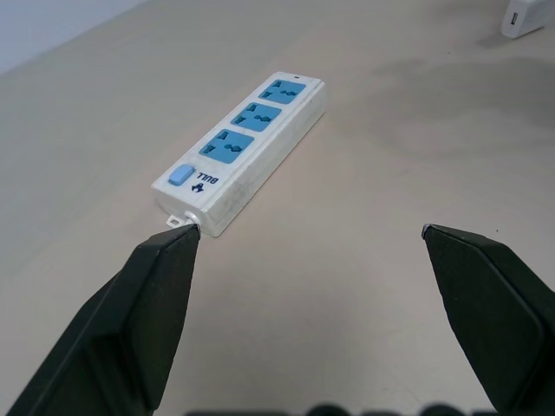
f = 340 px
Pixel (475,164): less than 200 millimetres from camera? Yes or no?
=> No.
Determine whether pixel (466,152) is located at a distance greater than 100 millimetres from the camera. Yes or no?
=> Yes.
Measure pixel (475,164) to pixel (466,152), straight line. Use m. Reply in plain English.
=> In the real scene, pixel (475,164) and pixel (466,152) are separated by 0.014 metres, point to point.
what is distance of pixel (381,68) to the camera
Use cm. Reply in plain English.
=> The estimated depth of pixel (381,68) from the camera is 36.1 centimetres.
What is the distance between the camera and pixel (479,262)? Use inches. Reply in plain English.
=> Measured from the camera, pixel (479,262) is 3.0 inches away.
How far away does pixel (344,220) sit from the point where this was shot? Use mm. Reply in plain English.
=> Along the camera's viewing axis, pixel (344,220) is 247 millimetres out.
